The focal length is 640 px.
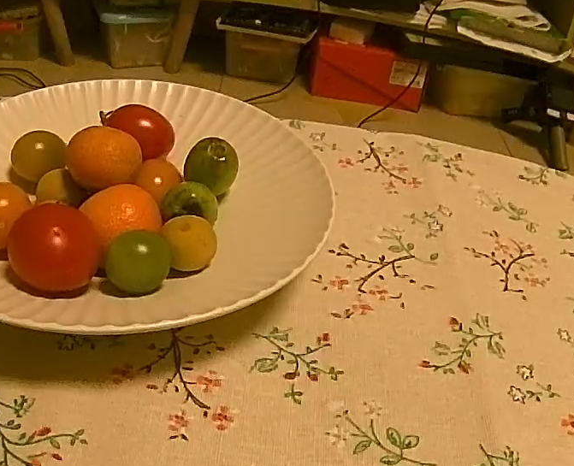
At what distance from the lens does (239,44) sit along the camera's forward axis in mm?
1234

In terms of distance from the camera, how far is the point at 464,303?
0.32m

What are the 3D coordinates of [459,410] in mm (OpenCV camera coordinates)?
(75, 73, 258)

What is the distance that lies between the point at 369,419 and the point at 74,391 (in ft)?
0.40

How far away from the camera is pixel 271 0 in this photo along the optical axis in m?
1.15

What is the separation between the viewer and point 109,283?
0.879 feet

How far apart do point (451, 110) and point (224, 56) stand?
48.1 cm

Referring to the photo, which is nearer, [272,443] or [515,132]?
[272,443]

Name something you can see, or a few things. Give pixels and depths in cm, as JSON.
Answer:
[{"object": "white ribbed plate", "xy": [282, 196], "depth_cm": 32.1}, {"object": "worktop", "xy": [453, 384], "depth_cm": 27.1}]

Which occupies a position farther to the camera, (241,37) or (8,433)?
(241,37)

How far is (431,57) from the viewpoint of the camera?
1.22 m

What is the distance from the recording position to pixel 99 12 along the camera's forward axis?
119.0cm

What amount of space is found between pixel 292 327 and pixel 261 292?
0.160 feet

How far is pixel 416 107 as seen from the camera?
50.00 inches

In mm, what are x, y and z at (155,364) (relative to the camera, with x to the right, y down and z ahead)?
(-55, 54, 257)

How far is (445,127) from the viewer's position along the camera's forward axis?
4.093 ft

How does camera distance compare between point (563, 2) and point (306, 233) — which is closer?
point (306, 233)

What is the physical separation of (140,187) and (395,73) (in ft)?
3.31
